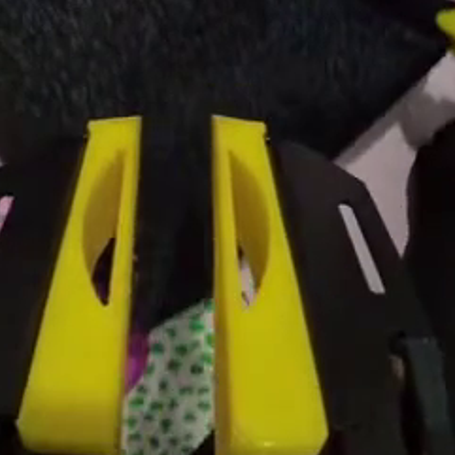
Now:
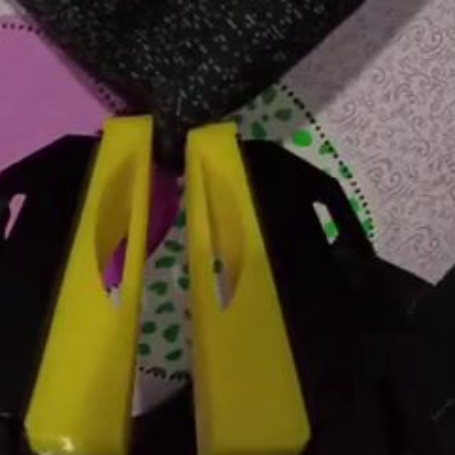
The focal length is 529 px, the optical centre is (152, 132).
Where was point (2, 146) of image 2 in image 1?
hidden
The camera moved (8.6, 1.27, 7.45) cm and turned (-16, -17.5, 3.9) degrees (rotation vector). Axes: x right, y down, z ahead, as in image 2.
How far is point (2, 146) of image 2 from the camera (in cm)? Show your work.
Same point in image 1: hidden, so can't triangulate
Depth by eye ~ 23.6 cm
